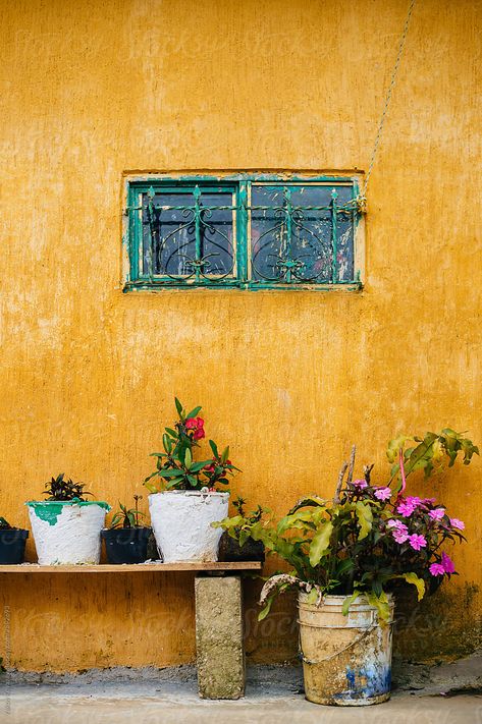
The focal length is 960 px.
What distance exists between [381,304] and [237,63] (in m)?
1.52

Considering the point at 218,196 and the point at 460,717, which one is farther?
the point at 218,196

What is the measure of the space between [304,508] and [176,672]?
1.06 metres

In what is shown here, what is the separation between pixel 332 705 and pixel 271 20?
3.52m

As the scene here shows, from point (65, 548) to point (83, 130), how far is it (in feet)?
7.24

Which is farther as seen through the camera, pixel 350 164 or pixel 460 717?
pixel 350 164

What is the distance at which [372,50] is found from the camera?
5.17 m

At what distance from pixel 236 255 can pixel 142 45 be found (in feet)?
4.11

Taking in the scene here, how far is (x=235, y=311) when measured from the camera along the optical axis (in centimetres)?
506

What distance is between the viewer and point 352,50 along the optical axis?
5.16m

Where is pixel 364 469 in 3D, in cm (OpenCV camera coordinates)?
(64, 56, 494)

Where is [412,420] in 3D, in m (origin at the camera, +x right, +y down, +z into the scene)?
(0.90, 0.30, 5.01)

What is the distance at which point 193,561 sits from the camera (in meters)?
4.58

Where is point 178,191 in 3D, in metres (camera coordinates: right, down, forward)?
(-0.33, -0.92, 5.14)

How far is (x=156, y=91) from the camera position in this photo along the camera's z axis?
16.9ft

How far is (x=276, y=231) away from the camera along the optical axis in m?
5.14

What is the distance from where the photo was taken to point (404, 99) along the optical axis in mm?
5156

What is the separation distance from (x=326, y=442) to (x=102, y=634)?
152 cm

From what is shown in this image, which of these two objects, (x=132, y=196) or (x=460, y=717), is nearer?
(x=460, y=717)

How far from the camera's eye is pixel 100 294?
5.08 meters

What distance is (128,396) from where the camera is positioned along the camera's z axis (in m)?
5.02
